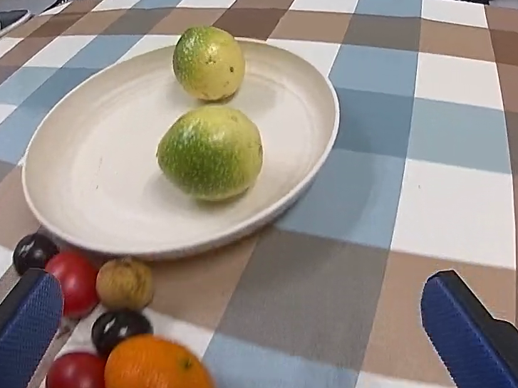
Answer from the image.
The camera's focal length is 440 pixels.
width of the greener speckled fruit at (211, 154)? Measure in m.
0.048 metres

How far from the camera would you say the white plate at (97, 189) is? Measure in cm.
25.7 centimetres

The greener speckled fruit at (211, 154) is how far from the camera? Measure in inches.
8.0 inches

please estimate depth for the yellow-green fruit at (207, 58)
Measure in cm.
27.7 centimetres

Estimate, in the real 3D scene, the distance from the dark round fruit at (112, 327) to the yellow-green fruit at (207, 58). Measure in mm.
178 millimetres

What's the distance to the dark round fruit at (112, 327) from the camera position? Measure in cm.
16.2 centimetres

